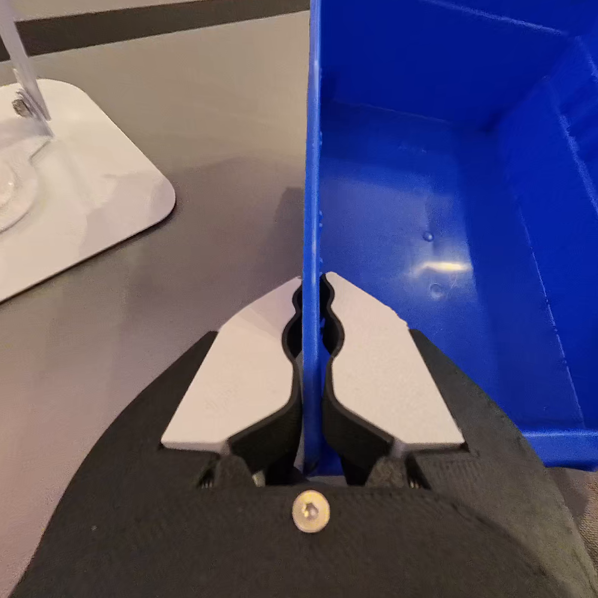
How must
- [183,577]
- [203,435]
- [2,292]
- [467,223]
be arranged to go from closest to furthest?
[183,577]
[203,435]
[2,292]
[467,223]

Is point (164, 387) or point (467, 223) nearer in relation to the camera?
point (164, 387)

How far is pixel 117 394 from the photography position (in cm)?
18.3

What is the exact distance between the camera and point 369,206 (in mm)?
229

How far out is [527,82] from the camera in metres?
0.241

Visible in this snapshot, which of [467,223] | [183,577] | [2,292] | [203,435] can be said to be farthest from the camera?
[467,223]

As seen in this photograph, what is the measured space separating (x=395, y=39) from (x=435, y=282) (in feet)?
0.603

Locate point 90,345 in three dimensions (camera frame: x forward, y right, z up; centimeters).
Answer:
(19.1, -12.7, -2.9)

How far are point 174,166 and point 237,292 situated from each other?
5.02 inches

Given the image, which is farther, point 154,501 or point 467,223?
point 467,223

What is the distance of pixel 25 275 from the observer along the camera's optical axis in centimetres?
19.8

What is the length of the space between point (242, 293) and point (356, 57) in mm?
203

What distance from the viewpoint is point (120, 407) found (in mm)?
181

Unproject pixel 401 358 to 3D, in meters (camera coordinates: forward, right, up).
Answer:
(0.082, 0.029, -0.017)

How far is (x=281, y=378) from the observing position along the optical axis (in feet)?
0.255

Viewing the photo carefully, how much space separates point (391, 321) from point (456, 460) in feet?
0.146

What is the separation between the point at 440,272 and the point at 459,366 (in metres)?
0.068

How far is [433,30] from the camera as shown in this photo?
21.9 centimetres

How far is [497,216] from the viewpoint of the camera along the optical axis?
242 millimetres

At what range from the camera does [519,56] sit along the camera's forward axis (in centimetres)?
22.7

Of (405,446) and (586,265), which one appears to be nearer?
(405,446)

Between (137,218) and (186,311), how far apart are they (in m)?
0.082

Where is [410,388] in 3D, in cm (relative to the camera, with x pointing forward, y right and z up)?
(7.3, 2.8, -2.2)
